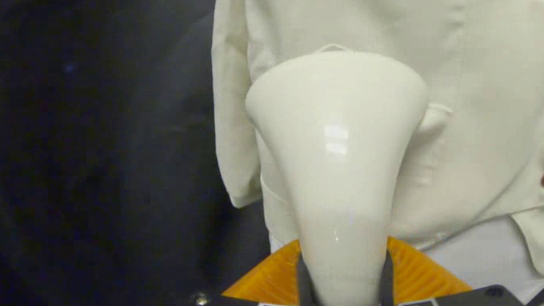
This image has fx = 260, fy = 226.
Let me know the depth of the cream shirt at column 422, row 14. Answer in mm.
Approx. 104 millimetres
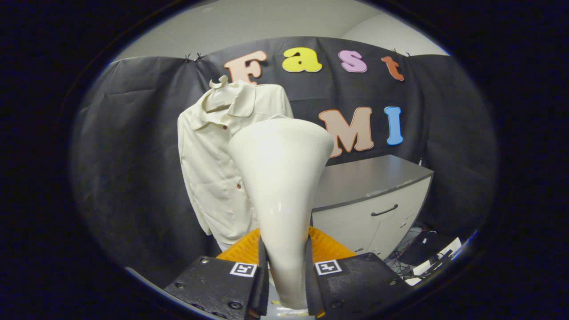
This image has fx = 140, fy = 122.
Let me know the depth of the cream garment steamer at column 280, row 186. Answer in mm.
Approx. 106 millimetres
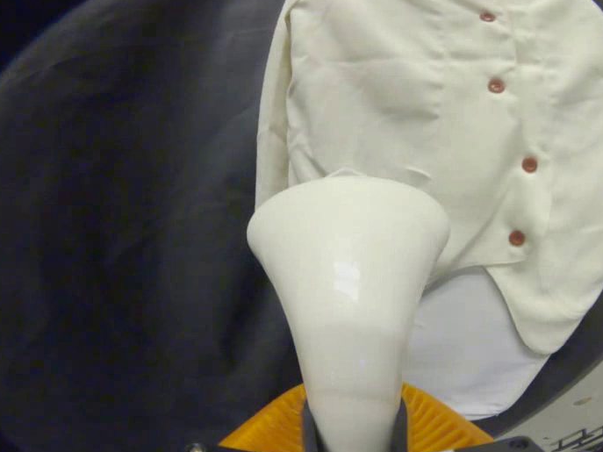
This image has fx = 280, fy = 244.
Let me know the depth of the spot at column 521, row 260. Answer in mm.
Approx. 193 millimetres
